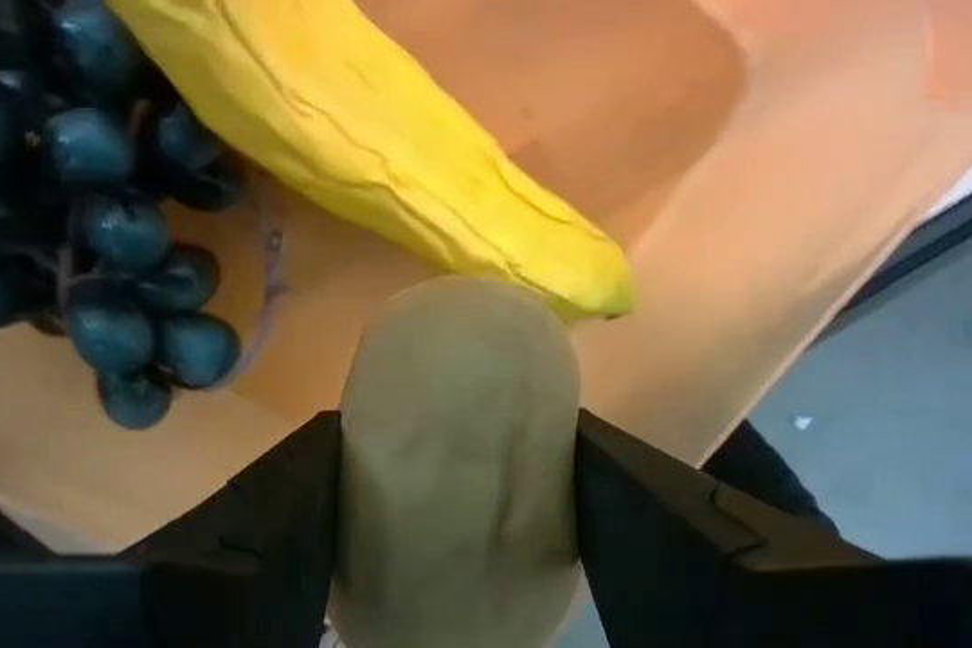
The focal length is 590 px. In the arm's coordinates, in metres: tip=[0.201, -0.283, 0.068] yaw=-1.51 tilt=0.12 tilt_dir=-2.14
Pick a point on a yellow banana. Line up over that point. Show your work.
Yellow banana: pixel (364, 126)
Going straight down, the gripper lands at: (457, 431)
Gap right in the picture ≈ -0.015 m
Gap up in the picture ≈ 0.052 m
Picture right, in the arm's axes = (cos(yaw), sin(yaw)) = (cos(-1.51), sin(-1.51)) = (0.061, -0.998)
Picture up, in the arm's axes = (-sin(yaw), cos(yaw)) = (0.998, 0.061)
Move = gap right · picture right + gap up · picture up = -0.015 · (0.061, -0.998) + 0.052 · (0.998, 0.061) = (0.051, 0.018) m
New position = tip + move = (0.201, -0.283) + (0.051, 0.018) = (0.252, -0.265) m
Length of the move = √(0.051² + 0.018²) = 0.054 m
Already lined up (within 0.02 m)? 0.054 ≥ 0.02, so no
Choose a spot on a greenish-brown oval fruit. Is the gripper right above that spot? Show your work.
Greenish-brown oval fruit: pixel (461, 432)
Going straight down, the gripper lands at: (457, 431)
Gap right in the picture ≈ -0.003 m
Gap up in the picture ≈ 0.013 m
Picture right, in the arm's axes = (cos(yaw), sin(yaw)) = (cos(-1.51), sin(-1.51)) = (0.061, -0.998)
Picture up, in the arm's axes = (-sin(yaw), cos(yaw)) = (0.998, 0.061)
Move = gap right · picture right + gap up · picture up = -0.003 · (0.061, -0.998) + 0.013 · (0.998, 0.061) = (0.013, 0.004) m
New position = tip + move = (0.201, -0.283) + (0.013, 0.004) = (0.214, -0.279) m
Length of the move = √(0.013² + 0.004²) = 0.014 m
Lined up (within 0.02 m)? 0.014 < 0.02, so yes
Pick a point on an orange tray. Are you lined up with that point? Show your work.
Orange tray: pixel (544, 108)
Going straight down, the gripper lands at: (457, 431)
Gap right in the picture ≈ 0.037 m
Gap up in the picture ≈ 0.053 m
Picture right, in the arm's axes = (cos(yaw), sin(yaw)) = (cos(-1.51), sin(-1.51)) = (0.061, -0.998)
Picture up, in the arm's axes = (-sin(yaw), cos(yaw)) = (0.998, 0.061)
Move = gap right · picture right + gap up · picture up = 0.037 · (0.061, -0.998) + 0.053 · (0.998, 0.061) = (0.055, -0.034) m
New position = tip + move = (0.201, -0.283) + (0.055, -0.034) = (0.256, -0.317) m
Length of the move = √(0.055² + (-0.034)²) = 0.065 m
Lined up (within 0.02 m)? 0.065 ≥ 0.02, so no
